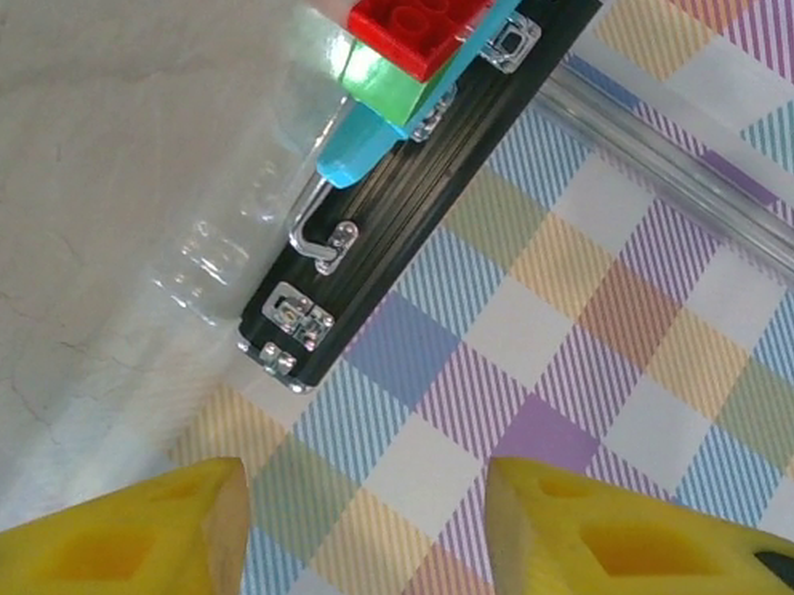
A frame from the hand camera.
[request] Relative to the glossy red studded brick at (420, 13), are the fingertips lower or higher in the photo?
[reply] lower
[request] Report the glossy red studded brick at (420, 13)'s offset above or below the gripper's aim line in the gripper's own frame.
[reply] up 2.0 in
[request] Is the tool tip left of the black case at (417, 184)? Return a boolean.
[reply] true
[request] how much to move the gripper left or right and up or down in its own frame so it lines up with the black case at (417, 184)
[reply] right 1.2 in / down 1.8 in
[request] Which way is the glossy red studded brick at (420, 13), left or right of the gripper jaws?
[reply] right
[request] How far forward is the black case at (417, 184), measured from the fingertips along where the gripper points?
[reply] about 10.1 in
